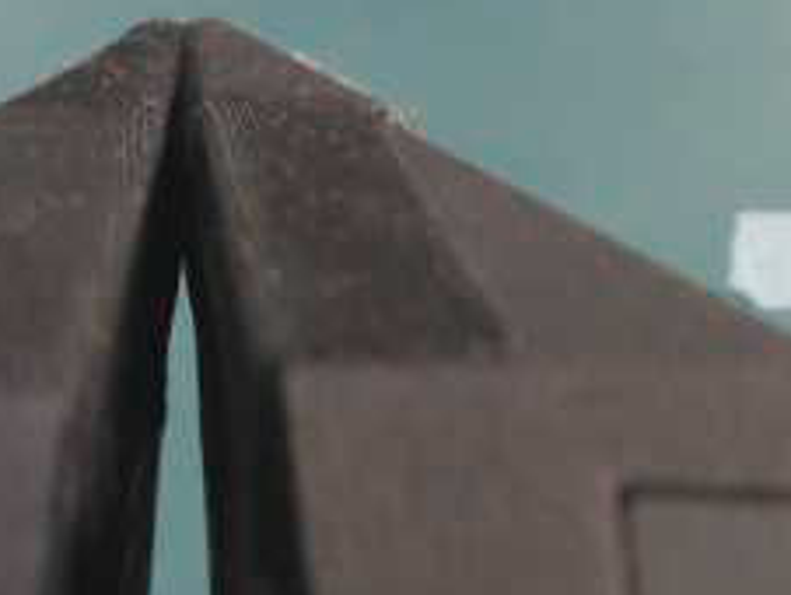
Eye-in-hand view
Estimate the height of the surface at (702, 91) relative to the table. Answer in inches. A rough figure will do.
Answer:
Around 0 inches.
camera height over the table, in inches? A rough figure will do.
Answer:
Around 10 inches.
